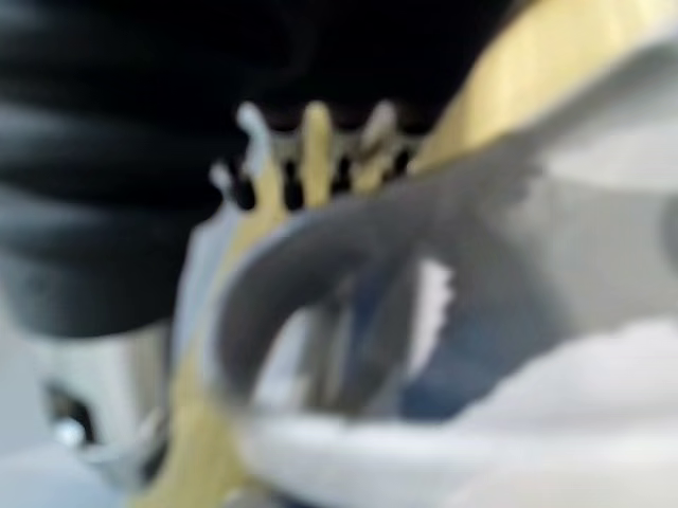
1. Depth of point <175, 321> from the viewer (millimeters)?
84 millimeters
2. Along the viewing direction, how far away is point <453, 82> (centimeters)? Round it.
8 centimeters
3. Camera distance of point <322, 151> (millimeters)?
112 millimeters
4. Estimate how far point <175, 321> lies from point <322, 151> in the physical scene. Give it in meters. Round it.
0.07 meters
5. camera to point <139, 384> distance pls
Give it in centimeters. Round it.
8 centimeters
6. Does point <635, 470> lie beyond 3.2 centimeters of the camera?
yes
